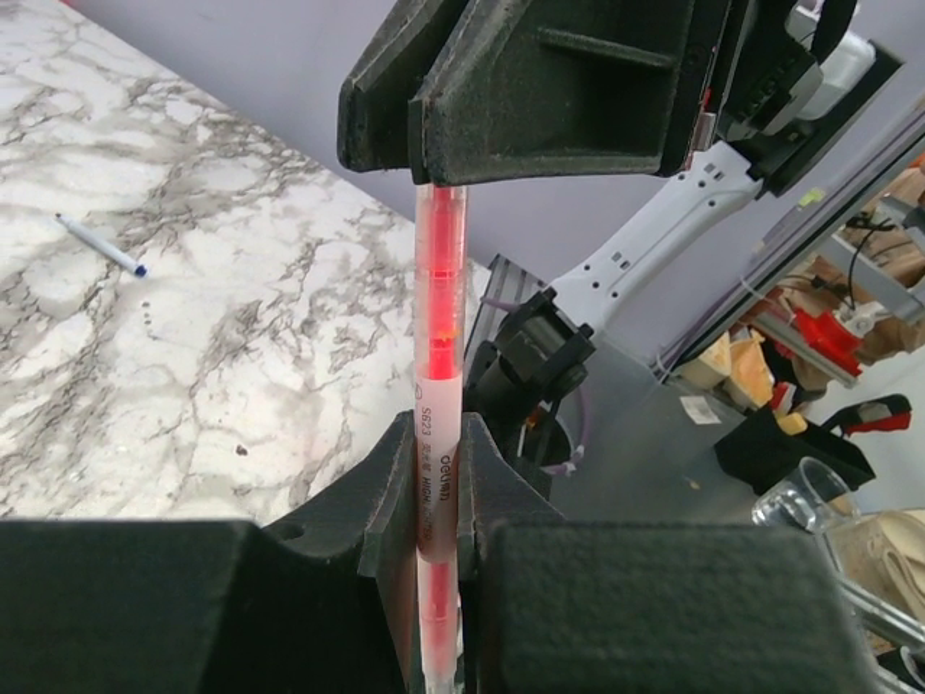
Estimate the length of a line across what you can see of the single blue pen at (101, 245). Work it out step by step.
True size ~ 8.9 cm
Opposite edges: (56, 216), (145, 274)
Size in pixels = sqrt((145 - 56)**2 + (274 - 216)**2) = 106 px
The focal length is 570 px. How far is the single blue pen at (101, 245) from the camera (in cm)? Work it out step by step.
Distance = focal length * true size / size in pixels = 570 * 8.9 / 106 = 47.9 cm
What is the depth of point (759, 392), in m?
0.941
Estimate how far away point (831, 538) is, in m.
0.771
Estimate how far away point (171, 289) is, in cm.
49.5
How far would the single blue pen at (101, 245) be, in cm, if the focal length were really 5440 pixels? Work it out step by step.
Distance = focal length * true size / size in pixels = 5440 * 8.9 / 106 = 456.8 cm
